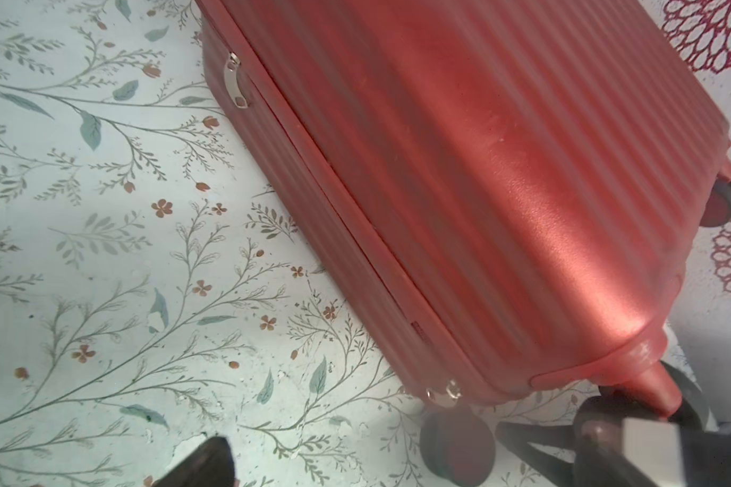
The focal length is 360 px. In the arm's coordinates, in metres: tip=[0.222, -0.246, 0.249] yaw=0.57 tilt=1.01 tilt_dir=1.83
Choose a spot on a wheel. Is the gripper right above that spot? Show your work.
Wheel: at (464, 462)
Going straight down, the gripper lands at: (281, 447)
Gap right in the image ≈ 0.164 m
Gap up in the image ≈ -0.013 m
Image right, in the arm's axes = (cos(yaw), sin(yaw)) = (cos(0.57), sin(0.57)) = (0.842, 0.540)
Image up, in the arm's axes = (-sin(yaw), cos(yaw)) = (-0.540, 0.842)
Move = gap right * image right + gap up * image up = 0.164 * (0.842, 0.540) + (-0.013) * (-0.540, 0.842) = (0.145, 0.078) m
Goal = tip + move = (0.222, -0.246) + (0.145, 0.078) = (0.367, -0.168) m
Distance to move = sqrt(0.145^2 + 0.078^2) = 0.165 m
Lined up (within 0.02 m)? 0.165 >= 0.02, so no
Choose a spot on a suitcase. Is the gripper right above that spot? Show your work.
Suitcase: at (482, 130)
Going straight down, the gripper lands at: (281, 447)
Gap right in the image ≈ 0.038 m
Gap up in the image ≈ 0.128 m
Image right, in the arm's axes = (cos(yaw), sin(yaw)) = (cos(0.57), sin(0.57)) = (0.842, 0.540)
Image up, in the arm's axes = (-sin(yaw), cos(yaw)) = (-0.540, 0.842)
Move = gap right * image right + gap up * image up = 0.038 * (0.842, 0.540) + 0.128 * (-0.540, 0.842) = (-0.037, 0.128) m
Goal = tip + move = (0.222, -0.246) + (-0.037, 0.128) = (0.185, -0.118) m
Distance to move = sqrt((-0.037)^2 + 0.128^2) = 0.133 m
Lined up (within 0.02 m)? 0.133 >= 0.02, so no
